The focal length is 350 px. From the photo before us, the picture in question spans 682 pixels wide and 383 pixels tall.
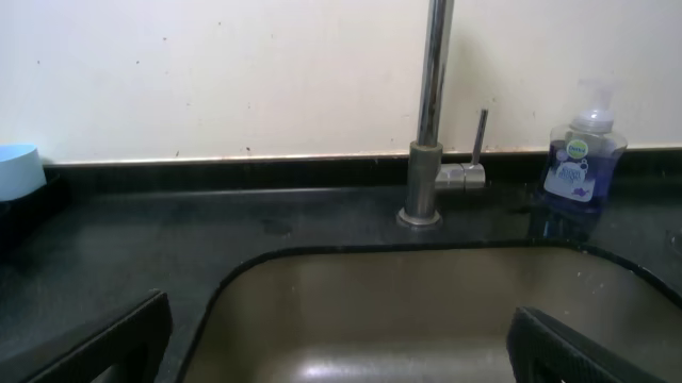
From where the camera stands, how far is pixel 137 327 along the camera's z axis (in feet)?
0.27

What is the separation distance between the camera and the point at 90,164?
0.47 meters

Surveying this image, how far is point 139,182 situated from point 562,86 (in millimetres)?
589

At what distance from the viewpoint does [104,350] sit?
71 mm

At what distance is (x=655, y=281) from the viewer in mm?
321

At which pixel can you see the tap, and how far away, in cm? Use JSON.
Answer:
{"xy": [432, 106], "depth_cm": 35.7}

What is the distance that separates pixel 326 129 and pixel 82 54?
12.38 inches

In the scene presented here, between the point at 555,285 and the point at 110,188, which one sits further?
the point at 110,188

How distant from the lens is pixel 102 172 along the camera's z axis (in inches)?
18.66

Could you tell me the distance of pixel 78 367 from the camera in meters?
0.06

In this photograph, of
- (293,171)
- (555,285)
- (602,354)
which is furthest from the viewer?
(293,171)

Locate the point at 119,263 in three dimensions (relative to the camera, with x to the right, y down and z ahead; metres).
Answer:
(-0.236, 0.074, 0.373)

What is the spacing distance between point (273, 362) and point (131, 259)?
19.8 centimetres

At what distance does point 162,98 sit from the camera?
0.45 meters

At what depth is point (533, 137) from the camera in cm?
49.0

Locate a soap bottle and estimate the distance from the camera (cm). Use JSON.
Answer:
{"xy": [581, 160], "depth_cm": 40.6}

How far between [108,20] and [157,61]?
0.215 ft

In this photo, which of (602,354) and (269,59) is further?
(269,59)

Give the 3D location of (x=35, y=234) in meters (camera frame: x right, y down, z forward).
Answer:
(-0.365, 0.048, 0.416)
